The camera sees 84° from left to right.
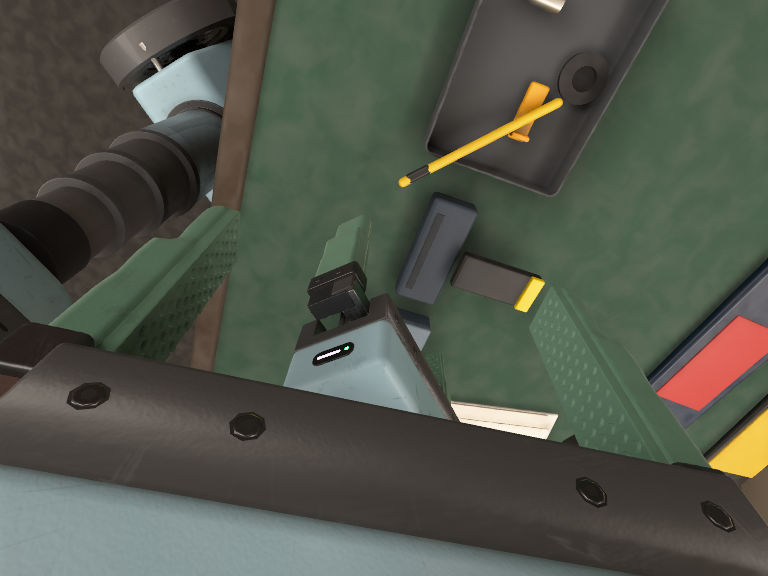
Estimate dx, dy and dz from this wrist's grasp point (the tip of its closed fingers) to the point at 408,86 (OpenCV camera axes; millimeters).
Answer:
(24, -222, 327)

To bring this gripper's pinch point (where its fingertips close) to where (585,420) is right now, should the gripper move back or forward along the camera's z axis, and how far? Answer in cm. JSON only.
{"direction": "back", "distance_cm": 3.7}

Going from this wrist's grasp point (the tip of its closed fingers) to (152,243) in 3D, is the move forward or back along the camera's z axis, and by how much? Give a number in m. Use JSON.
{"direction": "back", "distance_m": 0.041}

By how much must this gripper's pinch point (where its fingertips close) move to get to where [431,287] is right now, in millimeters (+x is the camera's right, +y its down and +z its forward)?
(61, 5, 429)

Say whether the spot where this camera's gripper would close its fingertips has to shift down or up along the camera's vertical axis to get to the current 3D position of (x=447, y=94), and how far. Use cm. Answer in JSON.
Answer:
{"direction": "up", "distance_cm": 21.3}

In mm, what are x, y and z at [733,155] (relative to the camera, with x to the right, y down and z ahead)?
(417, -158, 506)

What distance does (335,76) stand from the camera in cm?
47.7

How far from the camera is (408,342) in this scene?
0.194 metres

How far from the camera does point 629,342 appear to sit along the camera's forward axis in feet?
2.149

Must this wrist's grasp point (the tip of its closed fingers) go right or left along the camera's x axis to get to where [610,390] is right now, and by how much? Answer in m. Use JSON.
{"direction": "right", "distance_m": 0.054}

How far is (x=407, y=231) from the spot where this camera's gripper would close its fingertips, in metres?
0.426

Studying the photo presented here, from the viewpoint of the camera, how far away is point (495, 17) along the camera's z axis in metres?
0.440

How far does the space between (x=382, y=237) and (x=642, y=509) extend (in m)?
0.527

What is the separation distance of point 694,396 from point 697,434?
0.129 meters

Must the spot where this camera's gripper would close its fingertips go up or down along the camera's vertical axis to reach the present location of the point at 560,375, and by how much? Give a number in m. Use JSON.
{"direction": "down", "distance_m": 0.033}

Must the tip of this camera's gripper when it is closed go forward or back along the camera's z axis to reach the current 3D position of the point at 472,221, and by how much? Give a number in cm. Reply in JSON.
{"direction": "forward", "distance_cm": 37.7}

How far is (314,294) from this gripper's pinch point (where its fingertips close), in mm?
55

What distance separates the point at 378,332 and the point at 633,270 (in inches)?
21.60

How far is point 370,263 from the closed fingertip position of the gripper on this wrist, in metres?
0.448

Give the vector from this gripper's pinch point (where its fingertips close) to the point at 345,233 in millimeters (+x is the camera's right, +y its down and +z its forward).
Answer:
(-25, -25, 85)
